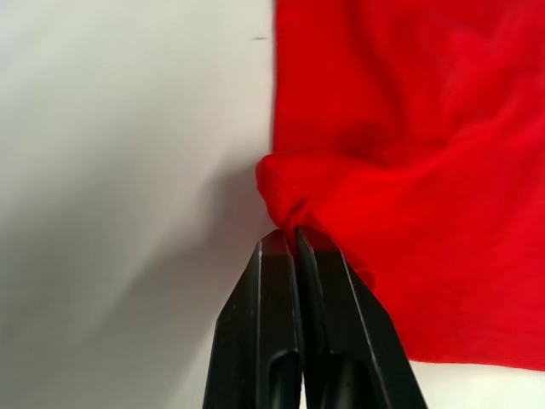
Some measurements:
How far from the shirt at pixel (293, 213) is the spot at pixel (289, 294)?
3.3 centimeters
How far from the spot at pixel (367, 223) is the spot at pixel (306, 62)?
7.1 centimeters
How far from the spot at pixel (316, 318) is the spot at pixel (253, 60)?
11.1 centimeters
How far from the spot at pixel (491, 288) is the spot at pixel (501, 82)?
9.7 centimeters
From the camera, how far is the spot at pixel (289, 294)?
6.5 centimeters
